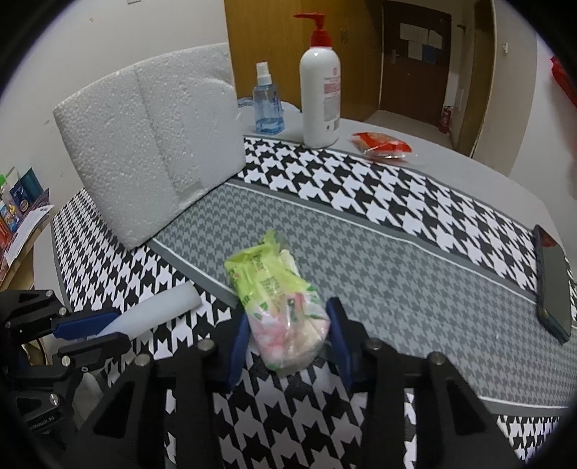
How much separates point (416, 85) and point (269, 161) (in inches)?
144.01

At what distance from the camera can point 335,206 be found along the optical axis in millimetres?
204

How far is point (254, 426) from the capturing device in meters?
0.091

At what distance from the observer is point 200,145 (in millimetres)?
193

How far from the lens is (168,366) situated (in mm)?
67

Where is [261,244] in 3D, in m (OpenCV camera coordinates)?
(-0.018, -0.001, 0.143)

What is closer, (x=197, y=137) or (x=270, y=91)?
(x=197, y=137)

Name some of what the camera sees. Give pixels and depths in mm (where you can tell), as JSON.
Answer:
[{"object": "red packet", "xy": [382, 144], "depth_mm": 245}, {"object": "yellow-green plastic packet", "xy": [273, 288], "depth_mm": 112}, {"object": "strip", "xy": [158, 314], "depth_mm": 119}, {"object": "blue spray bottle", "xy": [268, 105], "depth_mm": 307}, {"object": "white pump bottle", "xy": [320, 97], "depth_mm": 228}, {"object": "dark phone", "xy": [554, 284]}]

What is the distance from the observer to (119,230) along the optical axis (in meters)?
0.158

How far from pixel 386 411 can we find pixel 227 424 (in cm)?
9.5

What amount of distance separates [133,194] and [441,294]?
0.265m

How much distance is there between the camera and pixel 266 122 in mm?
330

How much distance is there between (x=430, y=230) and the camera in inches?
6.93

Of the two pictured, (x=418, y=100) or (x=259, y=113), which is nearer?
(x=259, y=113)

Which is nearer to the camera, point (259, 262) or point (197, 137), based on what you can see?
point (259, 262)

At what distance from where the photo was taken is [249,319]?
105 mm

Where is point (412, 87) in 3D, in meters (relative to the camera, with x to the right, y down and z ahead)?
(1.893, -2.435, 2.343)

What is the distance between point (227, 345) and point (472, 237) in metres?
0.231
